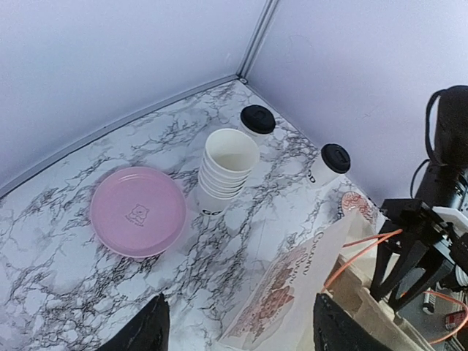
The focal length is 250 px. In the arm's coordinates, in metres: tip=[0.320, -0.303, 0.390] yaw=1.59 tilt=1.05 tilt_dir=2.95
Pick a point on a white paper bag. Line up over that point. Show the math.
White paper bag: at (273, 321)
Where the gripper would land: (174, 319)
Offset right in the image ≈ 0.111 m
Offset up in the image ≈ -0.004 m
Image right, in the arm's axes = (cos(yaw), sin(yaw)) = (cos(1.59), sin(1.59)) = (-0.019, 1.000)
Image up, in the arm's axes = (-sin(yaw), cos(yaw)) = (-1.000, -0.019)
Move = offset right * image right + offset up * image up = 0.111 * (-0.019, 1.000) + (-0.004) * (-1.000, -0.019) = (0.002, 0.111) m
Target = tip + move = (0.320, -0.303) + (0.002, 0.111) = (0.322, -0.192) m
Length of the move = sqrt(0.002^2 + 0.111^2) = 0.111 m
Lined up before the move (within 0.02 m)? 0.111 >= 0.02, so no
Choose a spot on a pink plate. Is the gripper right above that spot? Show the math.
Pink plate: at (139, 208)
Where the gripper would land: (174, 319)
Offset right in the image ≈ -0.092 m
Offset up in the image ≈ 0.214 m
Image right, in the arm's axes = (cos(yaw), sin(yaw)) = (cos(1.59), sin(1.59)) = (-0.019, 1.000)
Image up, in the arm's axes = (-sin(yaw), cos(yaw)) = (-1.000, -0.019)
Move = offset right * image right + offset up * image up = -0.092 * (-0.019, 1.000) + 0.214 * (-1.000, -0.019) = (-0.212, -0.096) m
Target = tip + move = (0.320, -0.303) + (-0.212, -0.096) = (0.108, -0.399) m
Length of the move = sqrt((-0.212)^2 + (-0.096)^2) = 0.233 m
Lined up (within 0.02 m)? 0.233 >= 0.02, so no
